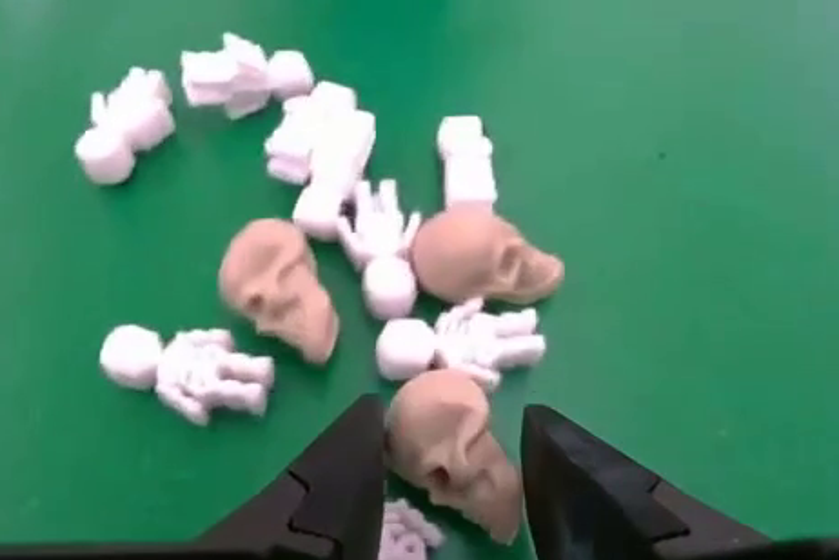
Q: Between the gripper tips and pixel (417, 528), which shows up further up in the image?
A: the gripper tips
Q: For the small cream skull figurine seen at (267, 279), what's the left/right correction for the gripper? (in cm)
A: left 3.7
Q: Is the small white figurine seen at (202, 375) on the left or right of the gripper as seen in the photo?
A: left
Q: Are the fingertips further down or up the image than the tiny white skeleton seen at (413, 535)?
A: up
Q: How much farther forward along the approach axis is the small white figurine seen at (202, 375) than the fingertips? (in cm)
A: 1.2
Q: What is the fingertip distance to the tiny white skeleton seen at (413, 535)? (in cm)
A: 2.1
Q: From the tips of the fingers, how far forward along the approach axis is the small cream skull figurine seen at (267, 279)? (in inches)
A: 0.9
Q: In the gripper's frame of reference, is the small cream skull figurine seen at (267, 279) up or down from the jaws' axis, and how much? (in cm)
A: up 2.2
